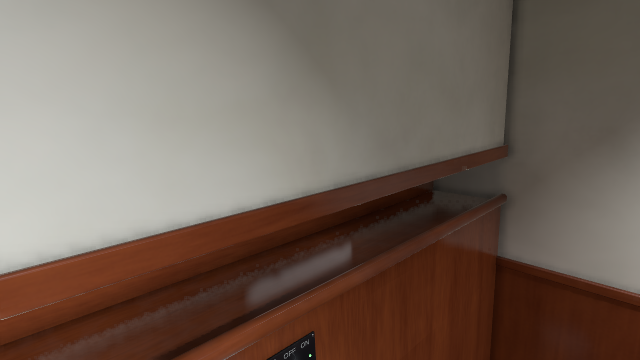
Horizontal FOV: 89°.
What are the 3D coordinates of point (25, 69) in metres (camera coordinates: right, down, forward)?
(-0.320, -0.120, 0.355)

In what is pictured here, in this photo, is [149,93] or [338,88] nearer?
[149,93]

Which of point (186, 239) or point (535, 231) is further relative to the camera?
point (535, 231)

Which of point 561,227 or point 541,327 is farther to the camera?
point 541,327

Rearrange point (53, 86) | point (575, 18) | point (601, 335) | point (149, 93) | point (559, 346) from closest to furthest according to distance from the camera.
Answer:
point (53, 86) → point (149, 93) → point (575, 18) → point (601, 335) → point (559, 346)

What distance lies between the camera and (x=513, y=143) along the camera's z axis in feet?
4.240

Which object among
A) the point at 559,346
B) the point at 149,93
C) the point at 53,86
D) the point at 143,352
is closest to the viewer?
the point at 53,86

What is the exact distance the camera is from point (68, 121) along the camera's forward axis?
384 millimetres

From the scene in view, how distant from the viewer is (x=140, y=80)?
429 mm

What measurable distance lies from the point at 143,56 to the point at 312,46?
0.297 meters

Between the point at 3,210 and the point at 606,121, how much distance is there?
4.898 ft

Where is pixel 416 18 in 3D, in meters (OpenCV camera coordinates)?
(0.241, -0.404, 0.817)

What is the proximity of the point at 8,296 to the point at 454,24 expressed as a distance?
3.602 feet

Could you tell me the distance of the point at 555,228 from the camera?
123.4 centimetres

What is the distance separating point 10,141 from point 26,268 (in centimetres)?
14.2

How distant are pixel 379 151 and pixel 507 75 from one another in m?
0.810

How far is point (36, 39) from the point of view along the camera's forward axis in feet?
1.173

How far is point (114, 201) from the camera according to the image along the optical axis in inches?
16.76

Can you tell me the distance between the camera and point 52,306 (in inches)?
25.32

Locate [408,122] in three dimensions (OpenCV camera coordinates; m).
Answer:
(0.230, -0.149, 0.848)

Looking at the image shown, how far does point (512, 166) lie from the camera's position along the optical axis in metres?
1.309

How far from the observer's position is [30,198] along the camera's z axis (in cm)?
37.0

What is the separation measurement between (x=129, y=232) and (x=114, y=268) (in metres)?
0.048
